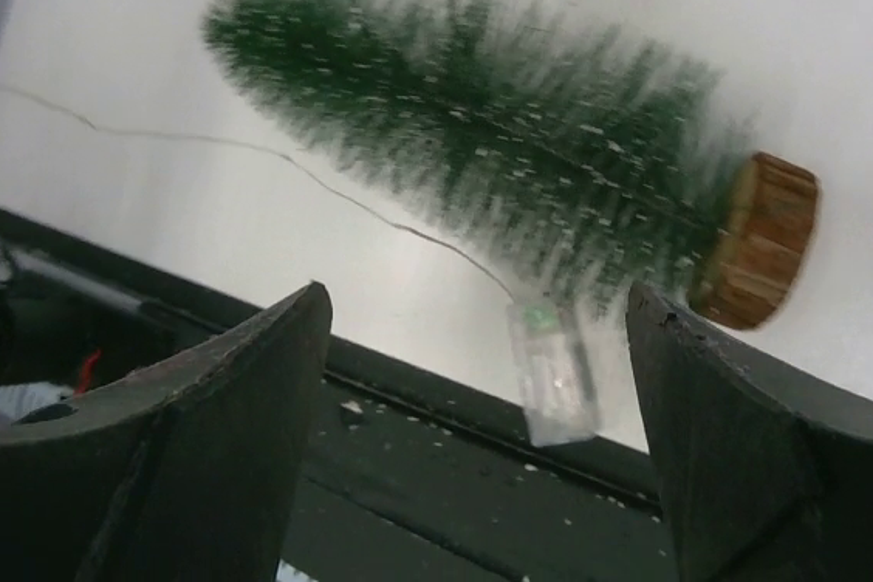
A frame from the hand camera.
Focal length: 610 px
Are the gripper fingertips closer than 30 cm to the brown disc at (746, 279)? Write 1 for yes and 0 for no. -> 1
Is the tree at (558, 144) leftward or rightward of the gripper? -> right
How deep is the tree at (558, 144) relative to the fingertips, in the gripper's pointing direction? Answer in centimetres. Number only. -> 13.0
